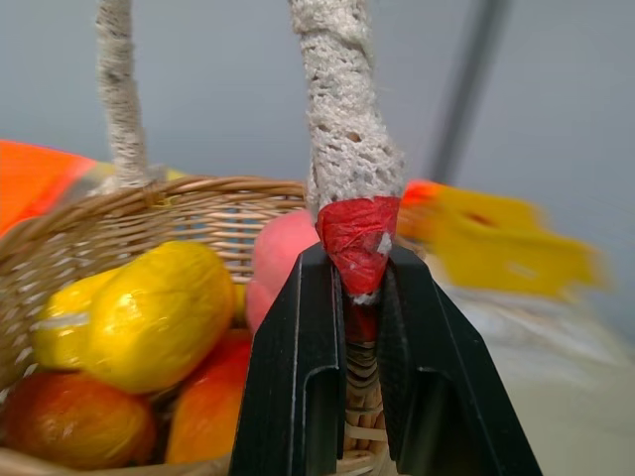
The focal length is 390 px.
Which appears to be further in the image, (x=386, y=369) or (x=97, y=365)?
(x=97, y=365)

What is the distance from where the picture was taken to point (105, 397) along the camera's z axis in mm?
160

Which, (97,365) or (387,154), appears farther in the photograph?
(97,365)

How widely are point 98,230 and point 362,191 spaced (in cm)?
20.8

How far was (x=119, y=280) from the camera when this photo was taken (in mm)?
162

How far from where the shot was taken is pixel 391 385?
0.224ft

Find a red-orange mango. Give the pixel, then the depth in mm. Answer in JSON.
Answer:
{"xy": [69, 416], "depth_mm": 153}

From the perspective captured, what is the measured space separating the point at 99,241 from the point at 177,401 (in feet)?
0.361

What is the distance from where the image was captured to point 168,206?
0.262 meters

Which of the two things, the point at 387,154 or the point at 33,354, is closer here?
the point at 387,154

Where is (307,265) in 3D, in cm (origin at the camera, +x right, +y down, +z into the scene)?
(-0.1, 0.5, 7.6)

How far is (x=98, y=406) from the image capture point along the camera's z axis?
15.7 centimetres

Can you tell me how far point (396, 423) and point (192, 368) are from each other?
0.134 metres

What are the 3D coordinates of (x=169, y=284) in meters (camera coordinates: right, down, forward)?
(-0.060, 0.020, 0.164)

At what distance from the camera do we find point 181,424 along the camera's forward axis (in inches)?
6.54

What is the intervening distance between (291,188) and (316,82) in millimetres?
203

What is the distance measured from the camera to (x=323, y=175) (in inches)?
3.03

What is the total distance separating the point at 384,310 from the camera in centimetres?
7.3
